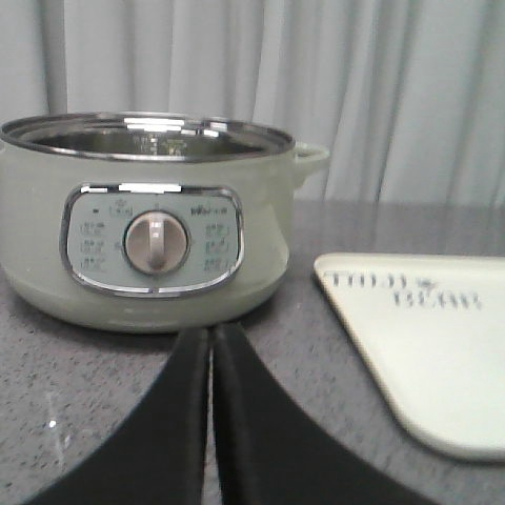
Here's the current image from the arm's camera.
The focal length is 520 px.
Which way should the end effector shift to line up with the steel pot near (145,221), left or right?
left
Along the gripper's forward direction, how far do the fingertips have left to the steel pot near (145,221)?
20.3 centimeters
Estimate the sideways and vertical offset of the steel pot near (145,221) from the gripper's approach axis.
3.5 centimeters to the left, 4.3 centimeters down
